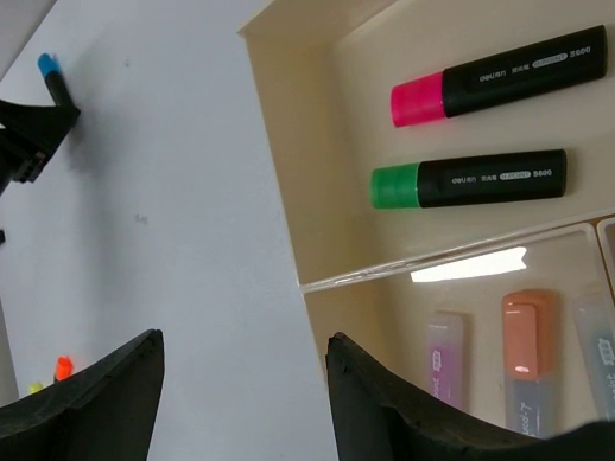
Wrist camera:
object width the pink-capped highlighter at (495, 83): 0.025m
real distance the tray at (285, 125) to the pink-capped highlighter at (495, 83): 0.118m
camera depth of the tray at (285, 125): 0.291m
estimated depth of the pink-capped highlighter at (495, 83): 0.238m
